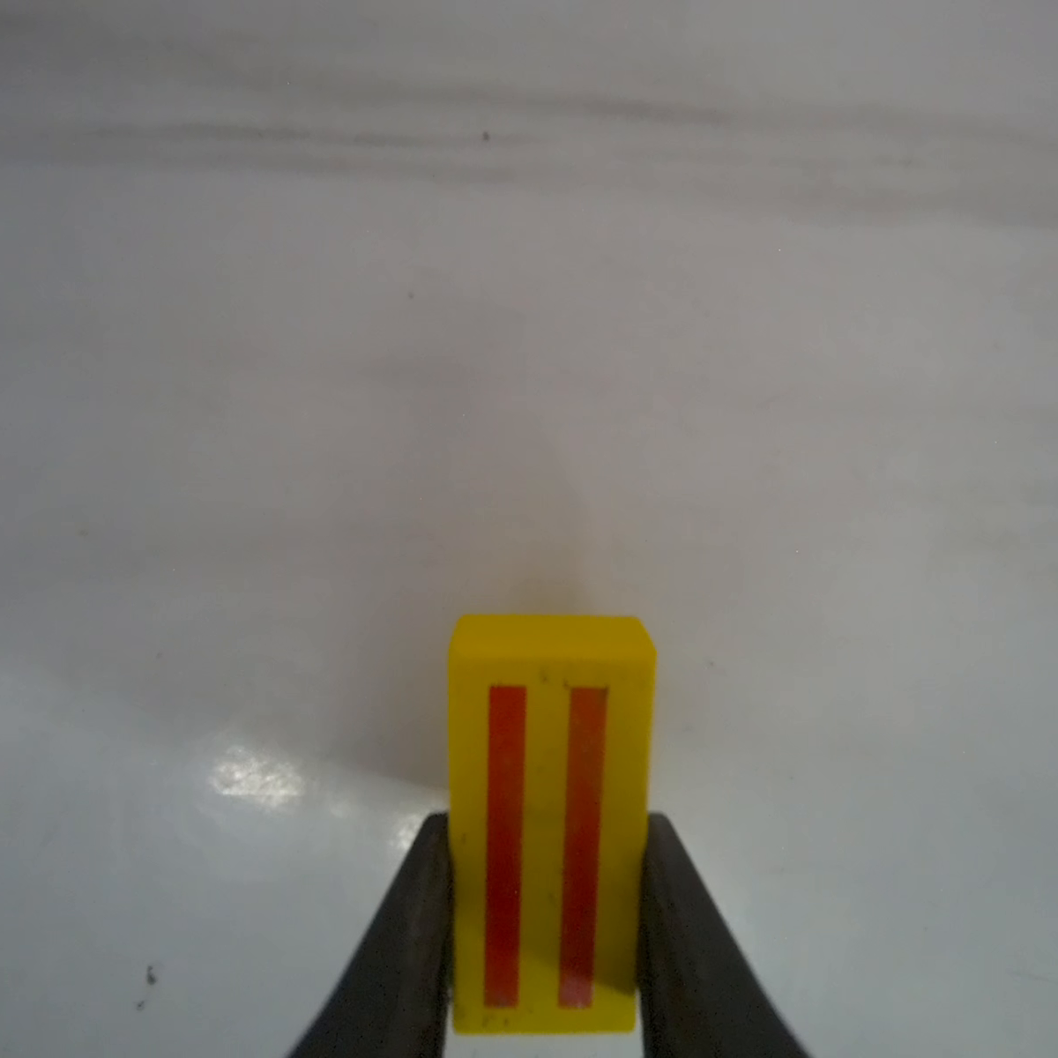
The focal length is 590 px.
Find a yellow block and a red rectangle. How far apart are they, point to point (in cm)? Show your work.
Yellow block: pixel (551, 681), depth ≈ 7.5 cm
Red rectangle: pixel (586, 729), depth ≈ 7.6 cm
Gap in the image plane ≈ 0.8 cm
Depth gap = 7.6 − 7.5 = 0.1 cm
Total distance = √(gap in the image plane² + depth gap²) = √(0.8² + 0.1²) = 0.8 cm
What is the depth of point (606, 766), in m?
0.08
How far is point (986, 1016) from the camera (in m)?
0.14
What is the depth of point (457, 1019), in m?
0.08
